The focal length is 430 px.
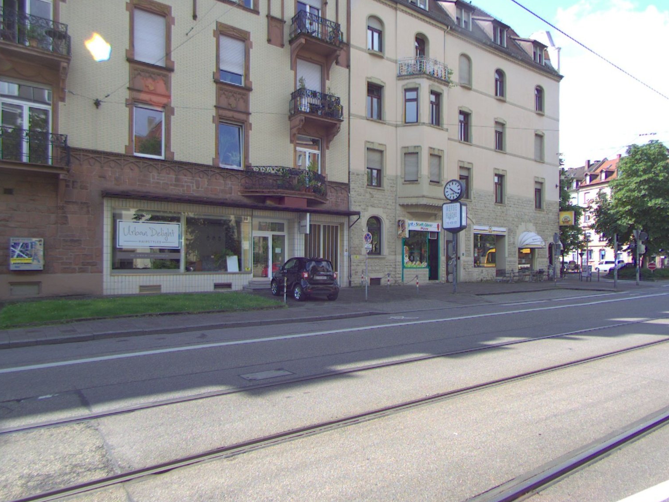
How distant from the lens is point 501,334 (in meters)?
8.83

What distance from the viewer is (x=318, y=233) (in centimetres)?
2153

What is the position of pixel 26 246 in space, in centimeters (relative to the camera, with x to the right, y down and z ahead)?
(-1008, -13, 1354)

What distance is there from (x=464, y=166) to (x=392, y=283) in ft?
33.6

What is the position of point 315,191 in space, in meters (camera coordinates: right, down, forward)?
(-0.92, -2.70, 20.38)

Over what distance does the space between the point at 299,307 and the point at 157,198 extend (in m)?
7.52

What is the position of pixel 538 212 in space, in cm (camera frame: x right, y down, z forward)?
(1523, -279, 3378)

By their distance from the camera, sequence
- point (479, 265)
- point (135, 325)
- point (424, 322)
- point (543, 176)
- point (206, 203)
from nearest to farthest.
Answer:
point (135, 325) → point (424, 322) → point (206, 203) → point (479, 265) → point (543, 176)

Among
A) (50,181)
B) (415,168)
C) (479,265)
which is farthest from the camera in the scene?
(479,265)

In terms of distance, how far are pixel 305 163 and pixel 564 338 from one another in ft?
48.5

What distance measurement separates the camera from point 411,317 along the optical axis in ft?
38.9

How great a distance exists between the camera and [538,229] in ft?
111

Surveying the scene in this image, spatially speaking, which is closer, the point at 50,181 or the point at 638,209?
the point at 50,181

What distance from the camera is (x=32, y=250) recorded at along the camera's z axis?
537 inches

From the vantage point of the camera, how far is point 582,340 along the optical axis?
851cm

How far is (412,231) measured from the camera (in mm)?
28236

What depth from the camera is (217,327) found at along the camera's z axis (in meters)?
9.81

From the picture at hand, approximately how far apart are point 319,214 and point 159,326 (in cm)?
1258

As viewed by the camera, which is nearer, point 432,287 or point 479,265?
point 432,287

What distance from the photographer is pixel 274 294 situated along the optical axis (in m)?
16.1

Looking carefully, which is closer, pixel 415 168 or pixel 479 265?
pixel 415 168

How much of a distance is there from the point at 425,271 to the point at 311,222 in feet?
28.5

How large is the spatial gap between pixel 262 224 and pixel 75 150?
32.9ft
